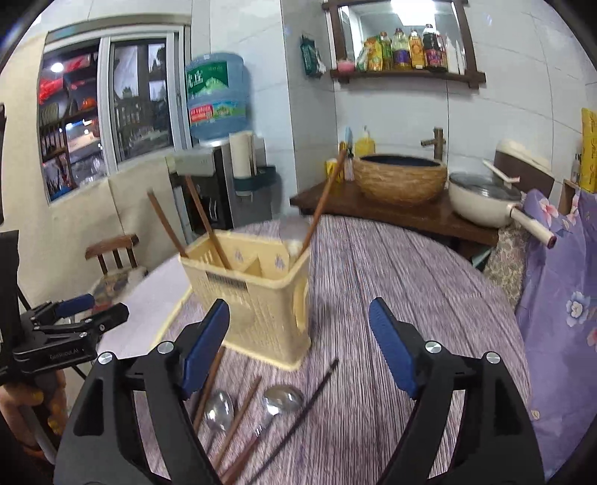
Operator: Depth of the spot at (418, 285) from the viewer, in mm? Just the number.
Robot: 387
Operator: In this picture, how far from the camera is the spot at (328, 111), in mm? Just the number.
Robot: 1026
Operator: I need to know: is the spot at (350, 293) nearer the camera than the spot at (273, 390) is? Reply YES or NO.
Robot: NO
Operator: How far back from the lens is the spot at (411, 241), in mm? Just the number.
Robot: 533
Operator: Please estimate how far the spot at (350, 293) lies from the spot at (328, 111). Report lengths in mm. Just the number.
Robot: 981
Operator: If I'm looking through this camera, how far away is the spot at (436, 280), in mm? Just the number.
Robot: 391
